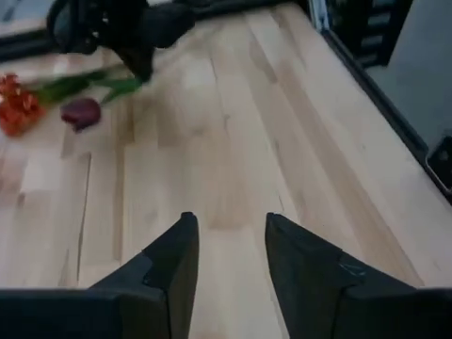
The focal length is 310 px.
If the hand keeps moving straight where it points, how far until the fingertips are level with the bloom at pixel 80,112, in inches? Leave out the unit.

12.7

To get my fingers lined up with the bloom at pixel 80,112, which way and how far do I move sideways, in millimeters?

left: 183

